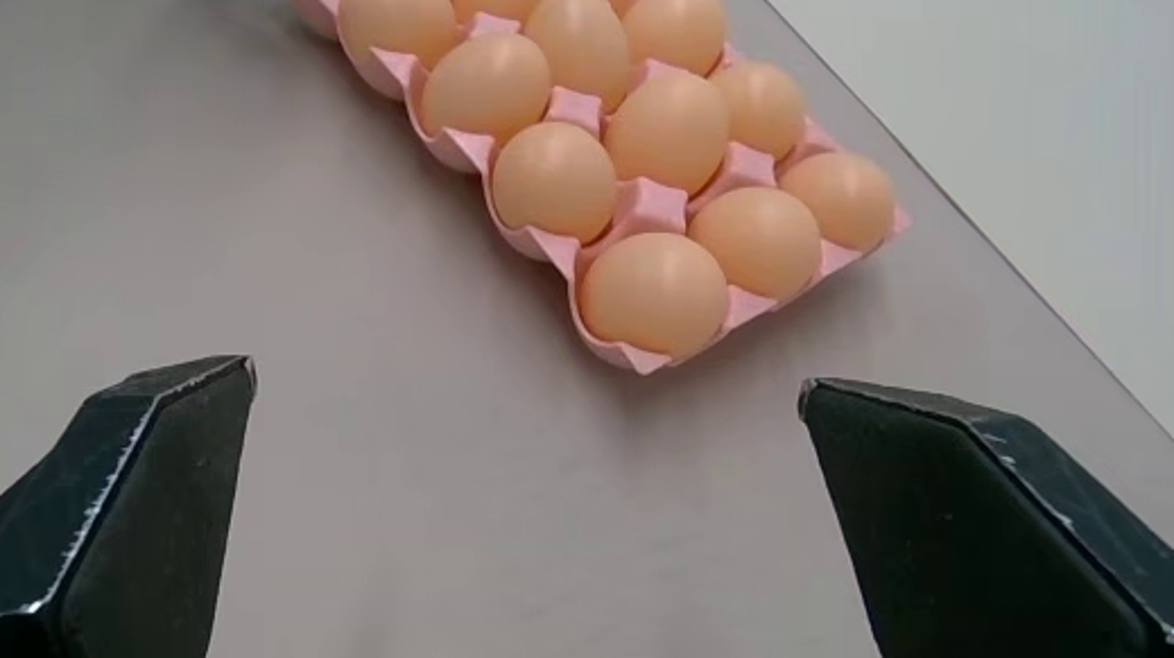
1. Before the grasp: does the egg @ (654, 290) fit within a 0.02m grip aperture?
No.
